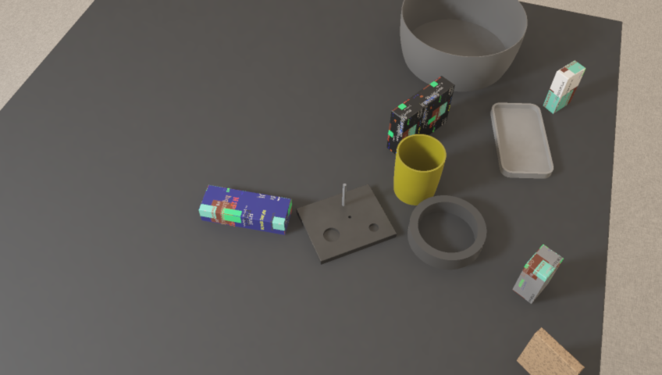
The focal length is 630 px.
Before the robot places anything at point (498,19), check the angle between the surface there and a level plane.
80°.

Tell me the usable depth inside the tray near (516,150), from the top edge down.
0.8 cm.

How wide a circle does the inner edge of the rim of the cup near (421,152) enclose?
5.8 cm.

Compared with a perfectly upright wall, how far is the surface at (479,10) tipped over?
11°.

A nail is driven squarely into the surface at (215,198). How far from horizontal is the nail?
90°.

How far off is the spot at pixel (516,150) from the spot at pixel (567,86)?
11.9 cm.

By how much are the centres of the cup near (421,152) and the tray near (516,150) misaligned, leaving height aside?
18.0 cm.

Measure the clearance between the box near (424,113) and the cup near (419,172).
2.5 cm.

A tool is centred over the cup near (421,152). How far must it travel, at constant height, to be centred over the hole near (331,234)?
13.9 cm.

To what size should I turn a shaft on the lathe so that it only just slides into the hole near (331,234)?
2.1 cm.

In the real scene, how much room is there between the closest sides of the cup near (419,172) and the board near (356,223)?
2.9 cm.

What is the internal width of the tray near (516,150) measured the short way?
6.6 cm.

